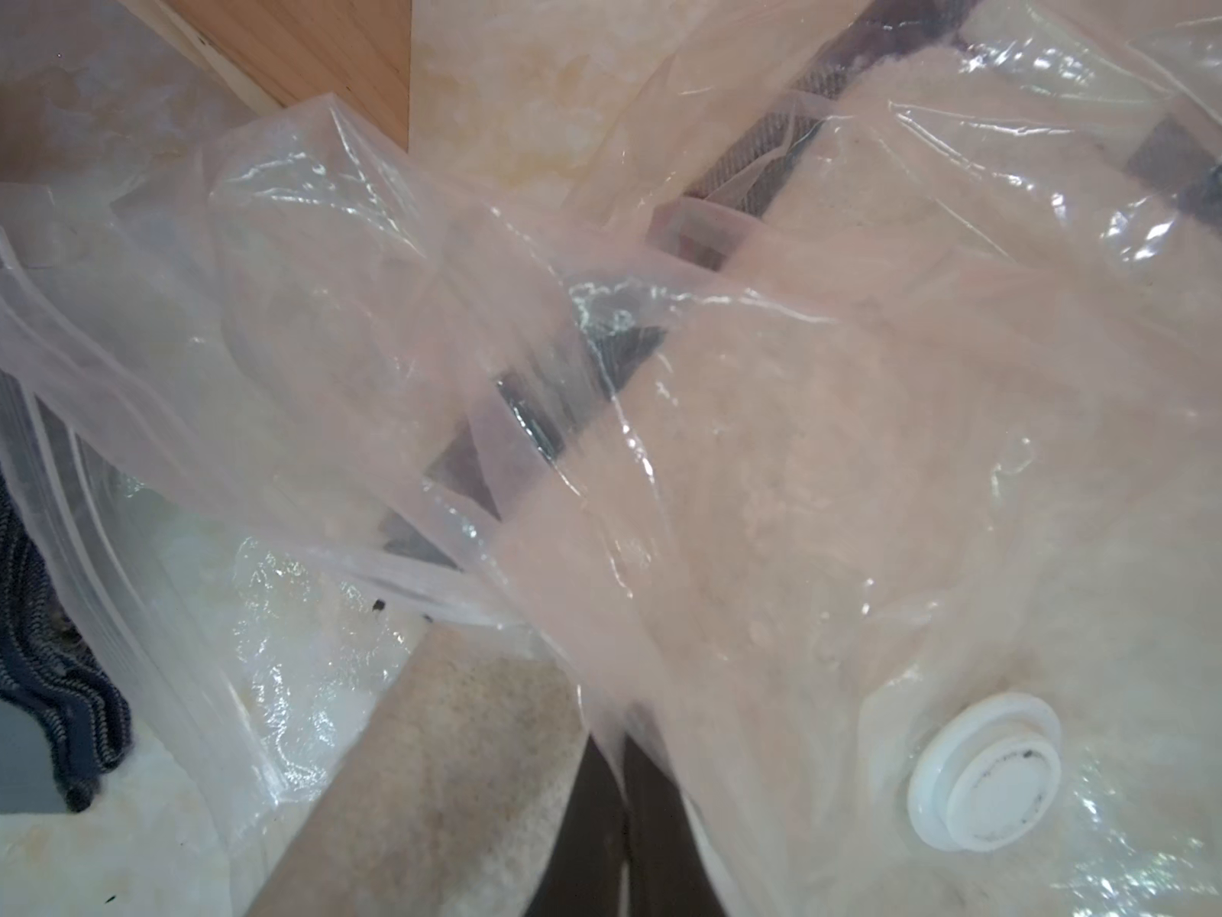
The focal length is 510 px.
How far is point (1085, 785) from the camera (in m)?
0.194
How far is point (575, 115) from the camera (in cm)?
29.3
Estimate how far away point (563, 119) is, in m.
0.294
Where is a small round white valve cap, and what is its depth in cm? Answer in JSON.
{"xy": [989, 769], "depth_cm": 18.6}
